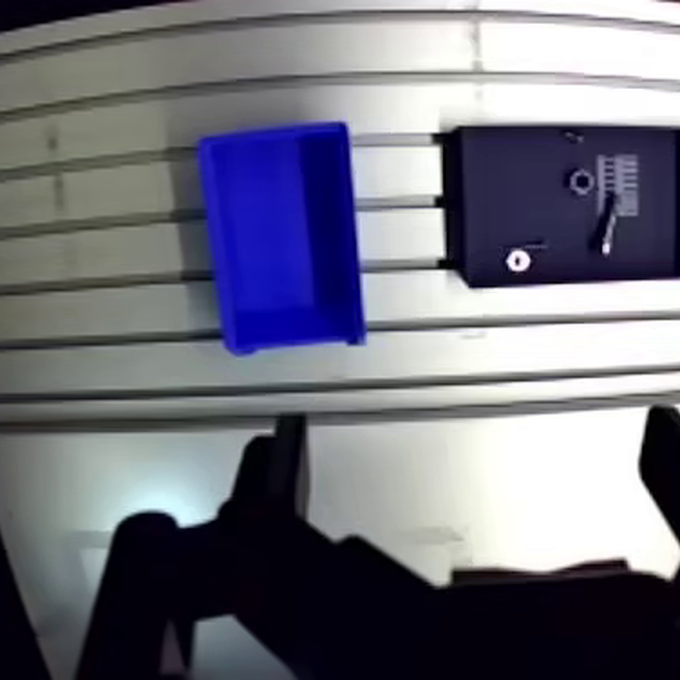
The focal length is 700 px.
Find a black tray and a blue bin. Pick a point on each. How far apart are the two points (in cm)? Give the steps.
Black tray: at (496, 170), depth ≈ 52.3 cm
Blue bin: at (279, 236), depth ≈ 54.0 cm
Offset across the image ≈ 17.7 cm
Depth offset = 54.0 - 52.3 = 1.7 cm
Total distance = √(offset across the image² + depth offset²) = √(17.7² + 1.7²) = 17.8 cm
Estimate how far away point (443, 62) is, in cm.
50.4
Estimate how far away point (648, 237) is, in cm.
54.1
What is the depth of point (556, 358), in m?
0.579
